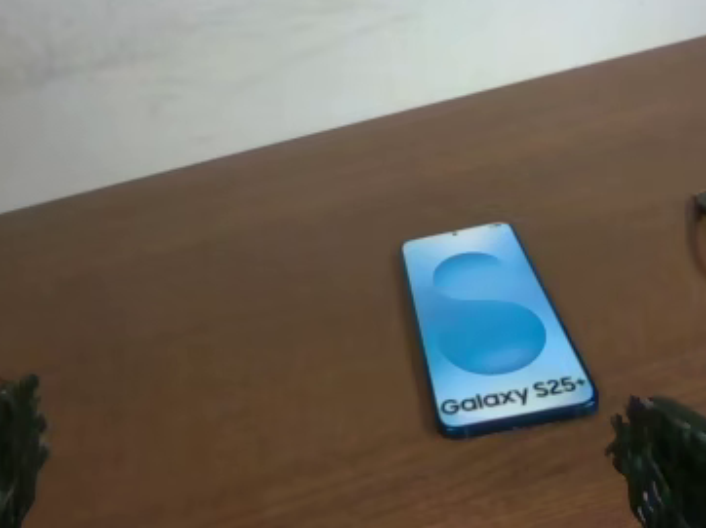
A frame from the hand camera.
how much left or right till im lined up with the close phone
right 8.2 centimeters

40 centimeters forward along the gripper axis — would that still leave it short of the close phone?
no

